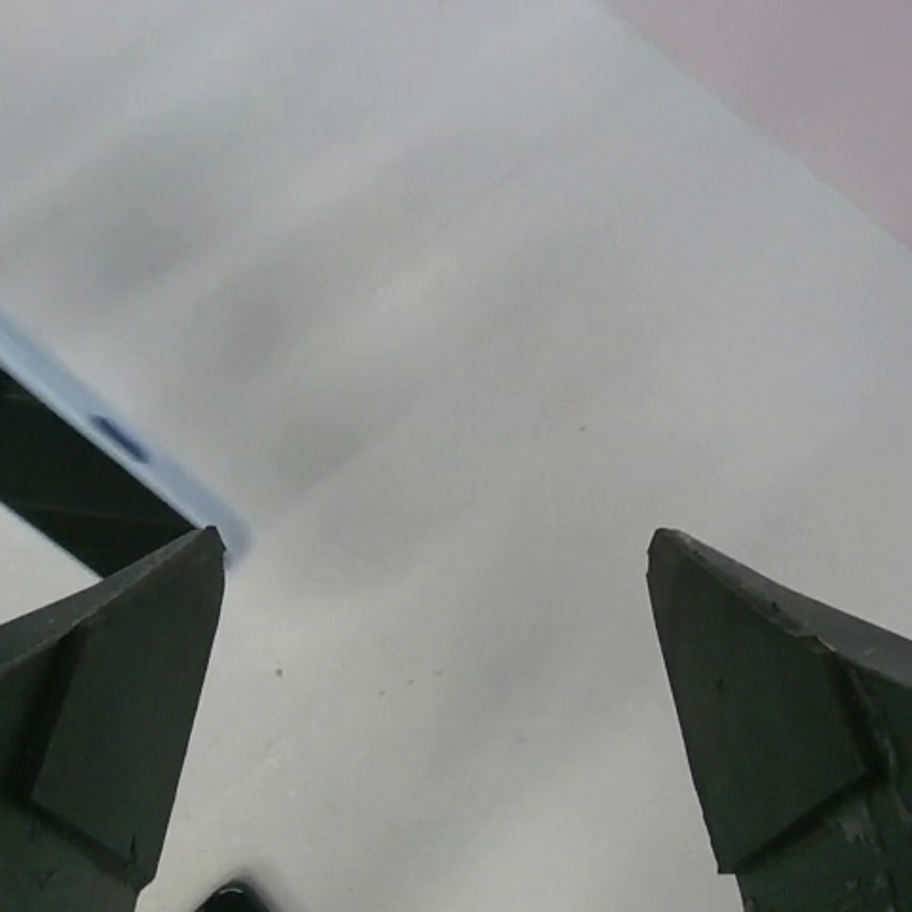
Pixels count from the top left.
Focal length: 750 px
What is the distance that the fingertips are from the phone at (56, 451)?
=> 135 mm
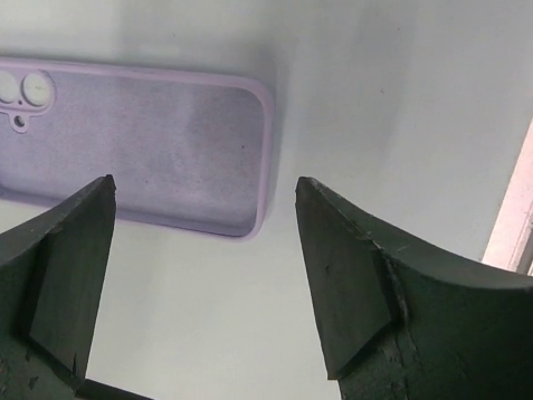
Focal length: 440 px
What is the distance that the fingertips are from the lilac case at (182, 139)?
=> 56 mm
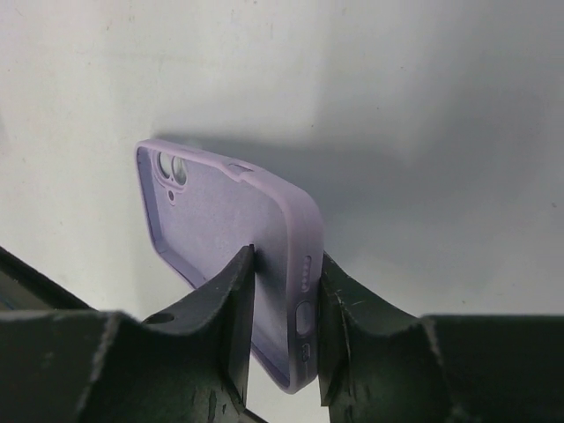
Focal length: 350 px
What is the distance that the fingertips are from the lilac case at (230, 204)?
=> 31 mm
